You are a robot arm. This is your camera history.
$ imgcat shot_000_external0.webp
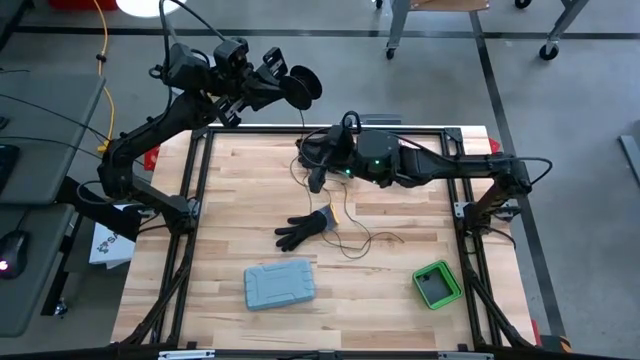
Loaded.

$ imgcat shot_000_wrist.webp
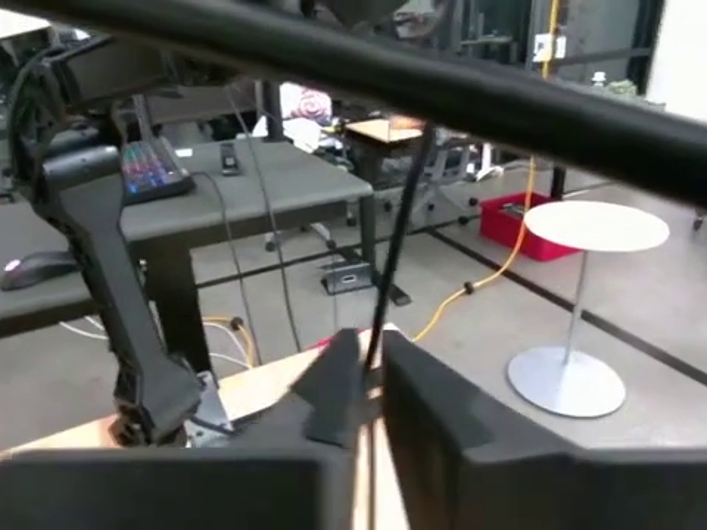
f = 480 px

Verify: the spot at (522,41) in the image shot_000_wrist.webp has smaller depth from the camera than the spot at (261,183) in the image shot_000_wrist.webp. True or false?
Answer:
False.
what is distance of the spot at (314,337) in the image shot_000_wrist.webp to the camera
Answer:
2.15 metres.
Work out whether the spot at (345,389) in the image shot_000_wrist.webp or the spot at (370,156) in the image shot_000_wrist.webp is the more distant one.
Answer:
The spot at (370,156) in the image shot_000_wrist.webp.
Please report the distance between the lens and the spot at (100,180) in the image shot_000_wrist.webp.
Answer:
0.41 metres.
